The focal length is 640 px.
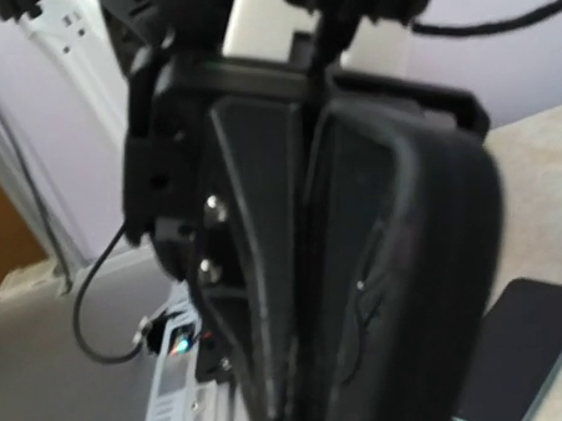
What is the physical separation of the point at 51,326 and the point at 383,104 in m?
0.681

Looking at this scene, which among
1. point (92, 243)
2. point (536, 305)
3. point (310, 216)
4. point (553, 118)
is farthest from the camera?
point (92, 243)

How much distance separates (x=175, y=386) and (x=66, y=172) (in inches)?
13.96

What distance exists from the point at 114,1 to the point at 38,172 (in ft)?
1.798

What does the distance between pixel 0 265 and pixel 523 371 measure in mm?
1461

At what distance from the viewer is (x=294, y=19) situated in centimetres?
16.4

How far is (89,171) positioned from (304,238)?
70.0 cm

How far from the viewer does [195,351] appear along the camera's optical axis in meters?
0.598

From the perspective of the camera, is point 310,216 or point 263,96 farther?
point 263,96

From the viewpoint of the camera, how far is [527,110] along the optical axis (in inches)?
30.25

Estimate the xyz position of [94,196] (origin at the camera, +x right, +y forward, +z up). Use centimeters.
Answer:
(-24.2, 80.1, 1.9)

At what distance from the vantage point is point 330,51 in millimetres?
165

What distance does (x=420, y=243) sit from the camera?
63 millimetres

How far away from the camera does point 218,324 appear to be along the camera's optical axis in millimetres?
159

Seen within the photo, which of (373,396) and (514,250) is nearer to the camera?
(373,396)

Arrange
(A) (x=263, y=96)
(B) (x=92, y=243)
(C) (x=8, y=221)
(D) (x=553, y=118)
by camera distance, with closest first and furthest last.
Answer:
(A) (x=263, y=96)
(D) (x=553, y=118)
(B) (x=92, y=243)
(C) (x=8, y=221)

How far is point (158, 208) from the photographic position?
0.180 m

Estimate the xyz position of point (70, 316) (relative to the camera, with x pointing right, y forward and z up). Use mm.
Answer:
(-258, 746, -130)

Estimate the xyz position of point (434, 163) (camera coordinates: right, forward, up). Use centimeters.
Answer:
(1.6, 6.5, 0.5)

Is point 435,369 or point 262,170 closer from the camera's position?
point 435,369

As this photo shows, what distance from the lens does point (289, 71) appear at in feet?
0.550

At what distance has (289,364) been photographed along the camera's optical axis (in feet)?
0.382

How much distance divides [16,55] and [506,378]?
2.043 feet
